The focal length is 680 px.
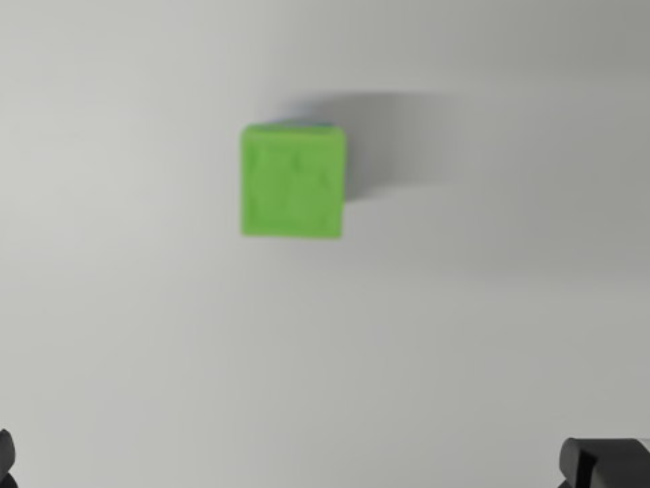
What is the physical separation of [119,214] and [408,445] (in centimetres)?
27.1

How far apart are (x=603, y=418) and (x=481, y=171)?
211 mm

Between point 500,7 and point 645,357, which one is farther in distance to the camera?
point 645,357

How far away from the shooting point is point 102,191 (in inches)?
18.12

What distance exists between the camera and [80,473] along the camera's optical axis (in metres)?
0.51

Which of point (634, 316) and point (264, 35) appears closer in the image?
point (264, 35)

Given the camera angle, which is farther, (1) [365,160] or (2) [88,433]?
(2) [88,433]

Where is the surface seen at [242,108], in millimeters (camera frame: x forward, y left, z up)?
(451, 54, 88)

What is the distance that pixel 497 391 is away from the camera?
0.51 metres

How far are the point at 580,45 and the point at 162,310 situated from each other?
32.9cm

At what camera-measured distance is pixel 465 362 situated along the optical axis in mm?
500

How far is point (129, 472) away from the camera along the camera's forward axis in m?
0.51

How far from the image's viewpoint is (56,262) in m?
0.47

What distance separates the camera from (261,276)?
0.48 meters

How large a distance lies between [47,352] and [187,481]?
0.471ft

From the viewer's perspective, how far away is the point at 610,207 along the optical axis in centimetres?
47.6

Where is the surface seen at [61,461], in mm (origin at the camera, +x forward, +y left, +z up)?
(508, 199, -165)

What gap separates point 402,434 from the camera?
0.51m

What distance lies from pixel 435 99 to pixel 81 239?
257 mm

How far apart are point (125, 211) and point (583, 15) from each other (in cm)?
32.3

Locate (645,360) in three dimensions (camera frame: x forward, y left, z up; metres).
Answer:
(0.504, -0.231, -0.084)
